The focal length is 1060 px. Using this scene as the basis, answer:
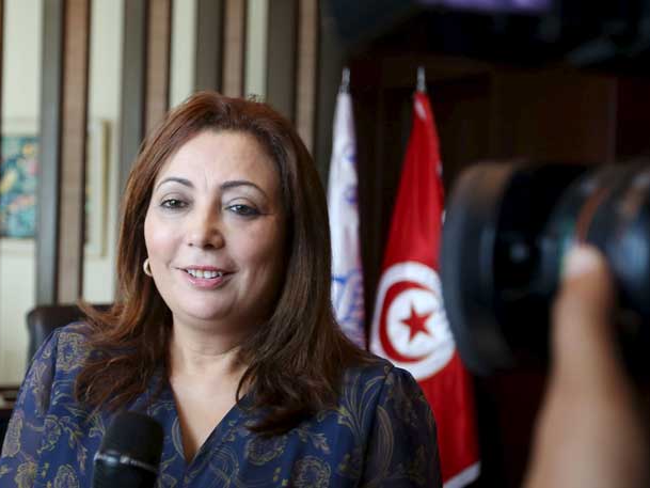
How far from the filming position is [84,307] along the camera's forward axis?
2208 mm

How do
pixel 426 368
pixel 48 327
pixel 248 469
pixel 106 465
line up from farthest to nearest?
1. pixel 426 368
2. pixel 48 327
3. pixel 248 469
4. pixel 106 465

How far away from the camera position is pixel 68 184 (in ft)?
12.6

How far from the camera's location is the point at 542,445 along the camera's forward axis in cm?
59

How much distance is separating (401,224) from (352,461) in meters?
1.71

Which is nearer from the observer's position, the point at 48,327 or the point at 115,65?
the point at 48,327

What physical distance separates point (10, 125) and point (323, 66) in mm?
1917

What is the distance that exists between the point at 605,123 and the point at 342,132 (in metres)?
1.03

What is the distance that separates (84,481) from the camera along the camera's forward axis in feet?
6.25

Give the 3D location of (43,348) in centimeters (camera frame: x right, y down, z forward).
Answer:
(-56, 21, 212)

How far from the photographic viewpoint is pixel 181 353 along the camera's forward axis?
2.03 meters

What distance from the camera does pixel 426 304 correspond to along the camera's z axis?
11.1ft

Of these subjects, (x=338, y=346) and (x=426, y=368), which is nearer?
(x=338, y=346)

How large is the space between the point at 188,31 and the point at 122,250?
2801 millimetres

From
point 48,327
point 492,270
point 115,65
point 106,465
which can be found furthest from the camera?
point 115,65

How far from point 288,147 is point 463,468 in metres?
1.71

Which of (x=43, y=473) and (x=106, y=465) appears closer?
(x=106, y=465)

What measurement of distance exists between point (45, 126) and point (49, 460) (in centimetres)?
197

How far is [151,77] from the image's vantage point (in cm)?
389

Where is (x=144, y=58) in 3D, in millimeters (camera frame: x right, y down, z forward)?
(-637, -656, 3742)

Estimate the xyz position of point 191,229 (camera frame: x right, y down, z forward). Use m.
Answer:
(-0.24, -0.03, 1.90)

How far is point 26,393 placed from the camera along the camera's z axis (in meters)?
2.06

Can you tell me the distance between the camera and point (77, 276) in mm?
3826
